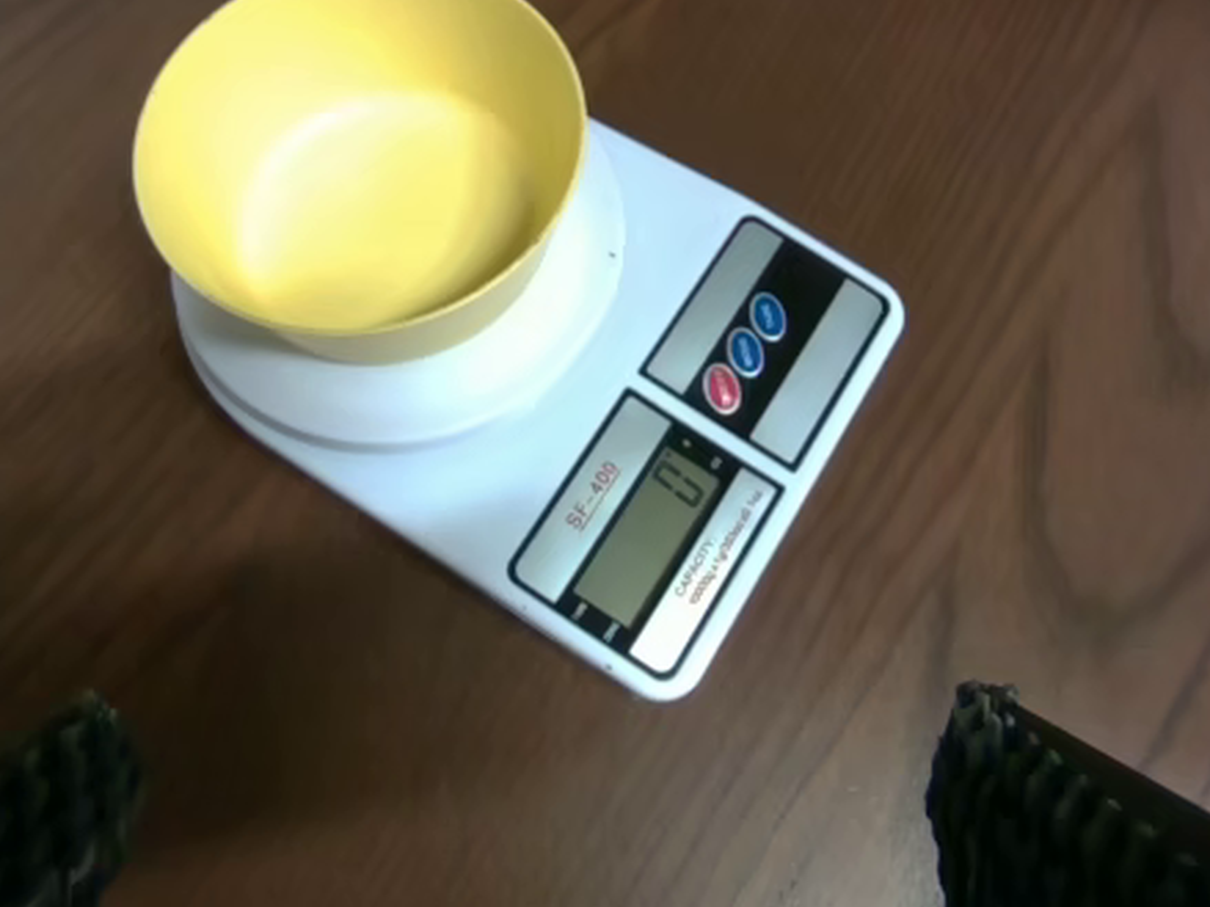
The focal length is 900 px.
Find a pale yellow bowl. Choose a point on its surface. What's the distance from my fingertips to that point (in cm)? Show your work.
Where the fingertips would meet: pixel (534, 750), depth: about 9.5 cm
Pale yellow bowl: pixel (359, 130), depth: about 28.0 cm
Ahead = object depth - fingertip depth = 28.0 - 9.5 = 18.5 cm
Right of the fingertips: about -5.6 cm
Down from the fingertips: about -12.8 cm
Total distance = sqrt(ahead^2 + right^2 + down^2) = sqrt(18.5^2 + (-5.6)^2 + (-12.8)^2) = 23.2 cm
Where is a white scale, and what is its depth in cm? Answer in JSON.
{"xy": [585, 456], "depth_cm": 26.4}
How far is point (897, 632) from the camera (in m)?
0.26
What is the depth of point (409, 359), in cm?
25.7
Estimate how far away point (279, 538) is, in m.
0.28
